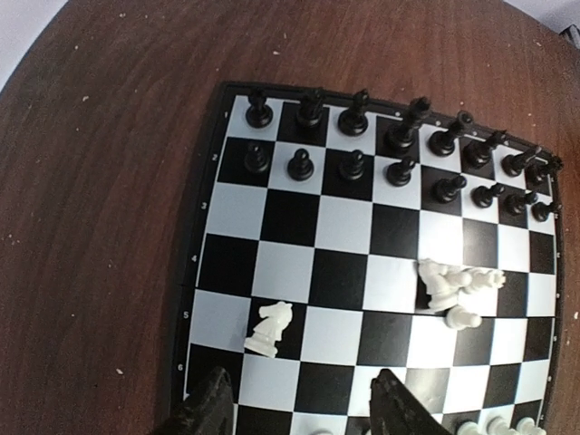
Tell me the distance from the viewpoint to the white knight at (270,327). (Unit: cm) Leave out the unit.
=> 15.2
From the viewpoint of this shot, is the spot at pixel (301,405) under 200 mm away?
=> yes
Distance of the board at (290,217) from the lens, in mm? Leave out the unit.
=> 176
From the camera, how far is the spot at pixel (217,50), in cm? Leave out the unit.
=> 22.2
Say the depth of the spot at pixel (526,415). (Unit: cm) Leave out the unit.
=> 15.2
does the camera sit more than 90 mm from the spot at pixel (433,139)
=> yes
